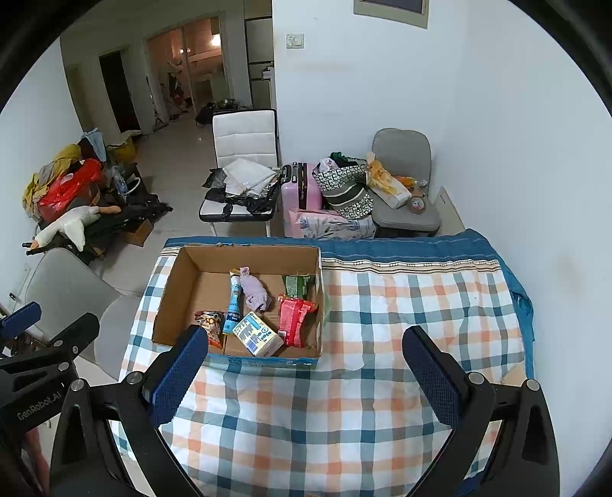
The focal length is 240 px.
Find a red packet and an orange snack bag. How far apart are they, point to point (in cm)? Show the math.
Red packet: pixel (295, 319), depth: about 46.3 cm
Orange snack bag: pixel (210, 324), depth: about 45.4 cm
Difference in the image plane: about 18.0 cm
Depth difference = 46.3 - 45.4 = 0.9 cm
Straight-line distance = sqrt(difference in the image plane^2 + depth difference^2) = sqrt(18.0^2 + 0.9^2) = 18.0 cm
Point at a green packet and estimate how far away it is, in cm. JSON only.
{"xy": [297, 284], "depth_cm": 52.9}
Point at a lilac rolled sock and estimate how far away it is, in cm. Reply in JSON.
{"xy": [256, 292], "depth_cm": 52.8}
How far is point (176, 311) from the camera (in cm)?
48.4
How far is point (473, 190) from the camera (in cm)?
85.4
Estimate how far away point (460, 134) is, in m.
0.882
